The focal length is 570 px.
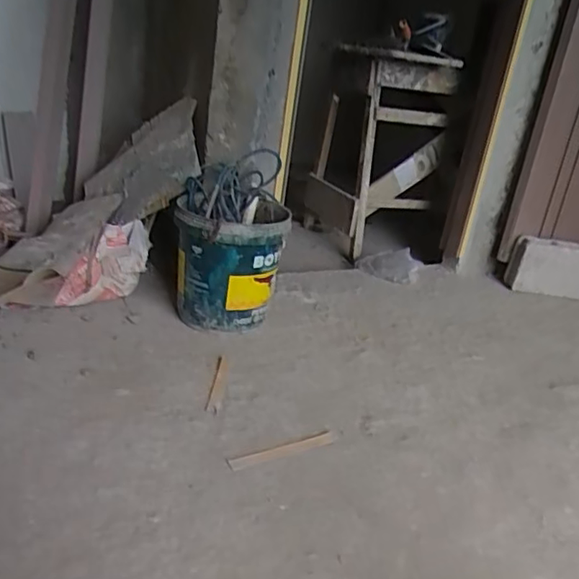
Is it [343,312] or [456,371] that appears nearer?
[456,371]

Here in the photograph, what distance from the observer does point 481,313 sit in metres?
2.00

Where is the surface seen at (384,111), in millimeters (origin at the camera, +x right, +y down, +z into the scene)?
(420, -785, 2529)

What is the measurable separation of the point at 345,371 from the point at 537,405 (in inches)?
19.86

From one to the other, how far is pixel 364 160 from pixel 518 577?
81.07 inches

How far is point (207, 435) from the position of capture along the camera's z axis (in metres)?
1.17

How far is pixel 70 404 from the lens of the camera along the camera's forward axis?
1.20m

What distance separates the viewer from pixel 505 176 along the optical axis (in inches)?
95.32

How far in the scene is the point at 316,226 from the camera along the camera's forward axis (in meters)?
2.94

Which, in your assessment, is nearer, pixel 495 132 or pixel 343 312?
pixel 343 312

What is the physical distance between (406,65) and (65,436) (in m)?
1.95

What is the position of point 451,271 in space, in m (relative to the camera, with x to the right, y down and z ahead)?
(0.677, -0.077, 2.401)

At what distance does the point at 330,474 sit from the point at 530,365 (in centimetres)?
92.2

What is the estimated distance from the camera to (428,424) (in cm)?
128.3

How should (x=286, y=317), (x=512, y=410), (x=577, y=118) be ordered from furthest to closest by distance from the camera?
(x=577, y=118), (x=286, y=317), (x=512, y=410)

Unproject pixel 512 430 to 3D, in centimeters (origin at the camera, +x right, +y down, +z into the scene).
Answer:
(51.0, 32.2, 131.2)

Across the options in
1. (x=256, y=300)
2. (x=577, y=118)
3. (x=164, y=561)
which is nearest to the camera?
(x=164, y=561)

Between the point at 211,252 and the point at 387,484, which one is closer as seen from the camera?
the point at 387,484

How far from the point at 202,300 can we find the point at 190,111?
0.65m

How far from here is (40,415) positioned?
1.20 meters

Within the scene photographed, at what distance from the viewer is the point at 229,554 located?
0.87m

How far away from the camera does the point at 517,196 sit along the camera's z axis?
2.35 meters

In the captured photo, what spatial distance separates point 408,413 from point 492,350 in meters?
0.60
